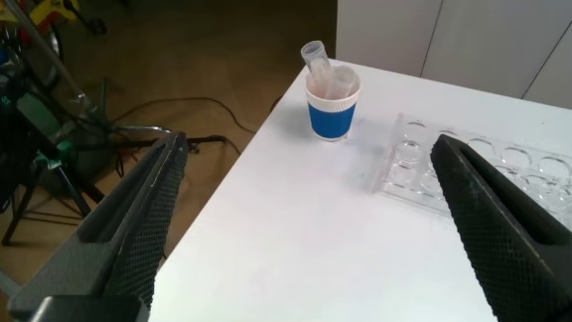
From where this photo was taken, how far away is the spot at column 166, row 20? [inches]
89.4 in

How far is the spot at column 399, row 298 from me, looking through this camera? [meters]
0.351 m

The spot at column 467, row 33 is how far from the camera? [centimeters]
120.2 cm

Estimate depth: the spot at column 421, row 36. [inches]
49.8 in

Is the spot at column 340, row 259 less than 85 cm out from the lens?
Yes

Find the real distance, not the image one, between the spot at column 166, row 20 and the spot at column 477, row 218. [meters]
2.580 m

